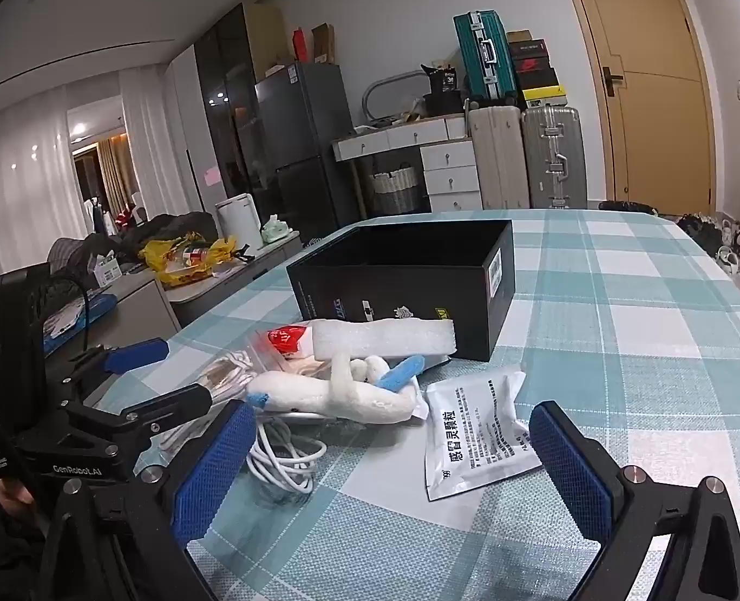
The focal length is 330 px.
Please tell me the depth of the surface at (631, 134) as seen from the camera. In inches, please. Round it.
around 59 inches

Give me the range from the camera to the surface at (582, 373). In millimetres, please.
around 189 millimetres

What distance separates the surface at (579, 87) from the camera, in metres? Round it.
around 1.55 metres

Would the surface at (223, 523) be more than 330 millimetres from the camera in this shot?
no

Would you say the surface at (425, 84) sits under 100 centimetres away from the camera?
no

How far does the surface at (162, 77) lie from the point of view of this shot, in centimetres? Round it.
around 254 centimetres

